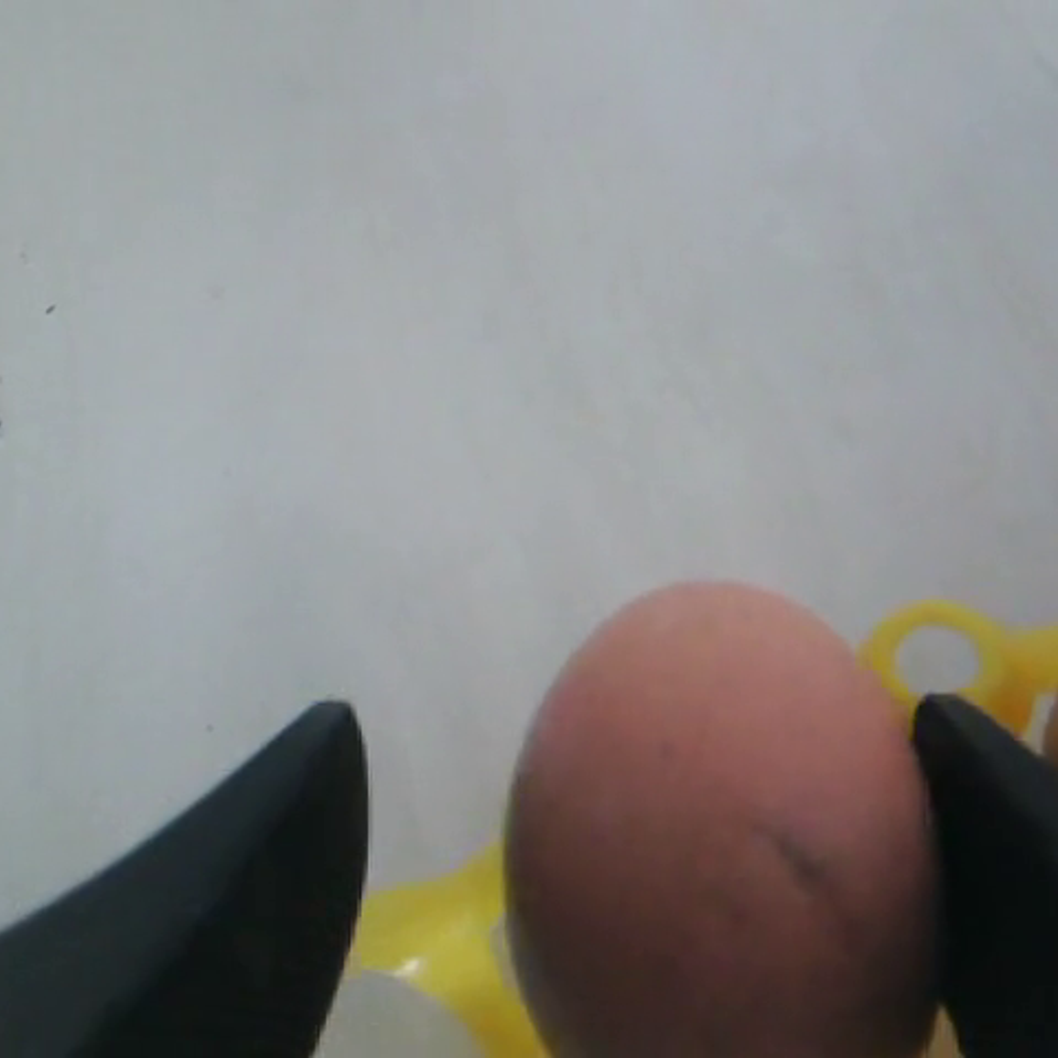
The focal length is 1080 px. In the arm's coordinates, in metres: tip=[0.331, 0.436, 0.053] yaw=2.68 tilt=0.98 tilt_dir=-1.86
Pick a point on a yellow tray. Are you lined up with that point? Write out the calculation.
Yellow tray: at (942, 653)
Going straight down, the gripper lands at: (635, 773)
Error right in the picture ~ 0.038 m
Error up in the picture ~ 0.034 m
Picture right, in the arm's axes = (cos(yaw), sin(yaw)) = (cos(2.68), sin(2.68)) = (-0.895, 0.445)
Picture up, in the arm's axes = (-sin(yaw), cos(yaw)) = (-0.445, -0.895)
Move = error right * picture right + error up * picture up = 0.038 * (-0.895, 0.445) + 0.034 * (-0.445, -0.895) = (-0.049, -0.014) m
Target = tip + move = (0.331, 0.436) + (-0.049, -0.014) = (0.282, 0.422) m
Distance to move = sqrt((-0.049)**2 + (-0.014)**2) = 0.051 m
Lined up (within 0.02 m)? 0.051 >= 0.02, so no
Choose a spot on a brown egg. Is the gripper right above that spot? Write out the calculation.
Brown egg: at (721, 827)
Going straight down, the gripper lands at: (635, 773)
Error right in the picture ~ 0.012 m
Error up in the picture ~ -0.014 m
Picture right, in the arm's axes = (cos(yaw), sin(yaw)) = (cos(2.68), sin(2.68)) = (-0.895, 0.445)
Picture up, in the arm's axes = (-sin(yaw), cos(yaw)) = (-0.445, -0.895)
Move = error right * picture right + error up * picture up = 0.012 * (-0.895, 0.445) + (-0.014) * (-0.445, -0.895) = (-0.005, 0.018) m
Target = tip + move = (0.331, 0.436) + (-0.005, 0.018) = (0.326, 0.454) m
Distance to move = sqrt((-0.005)**2 + 0.018**2) = 0.019 m
Lined up (within 0.02 m)? 0.019 < 0.02, so yes
